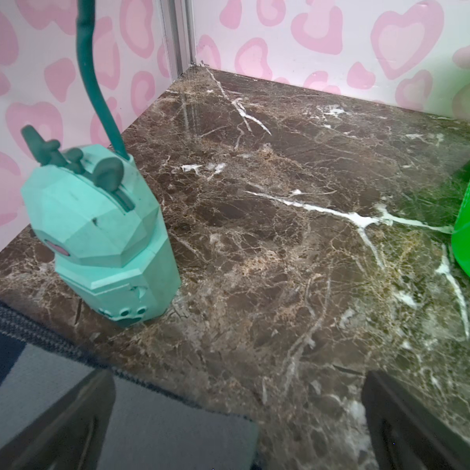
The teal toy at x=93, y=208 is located 9cm from the end effector's fingertips.
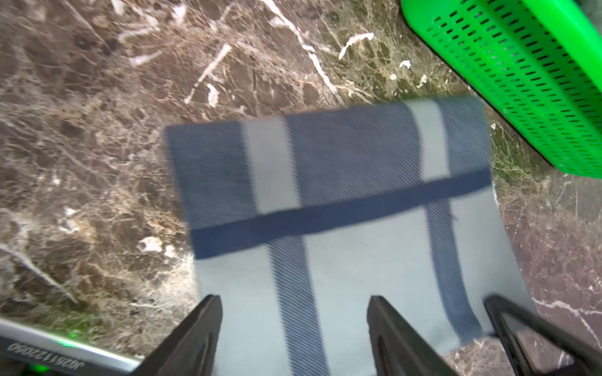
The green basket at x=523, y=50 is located 24cm from the end effector's fingertips.
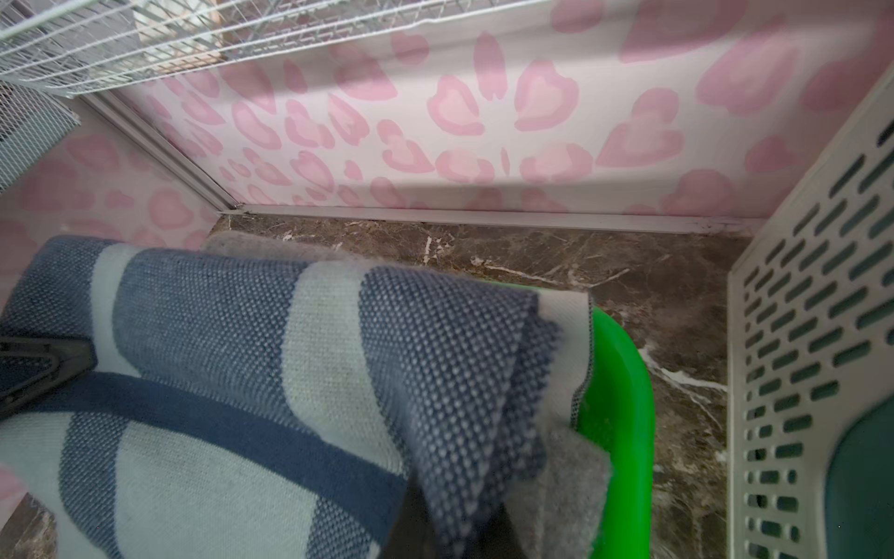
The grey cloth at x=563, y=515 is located 9cm from the end effector's fingertips.
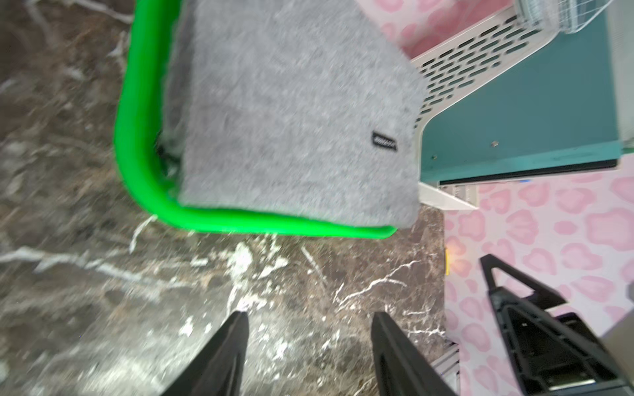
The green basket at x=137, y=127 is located 17cm from the end effector's fingertips.
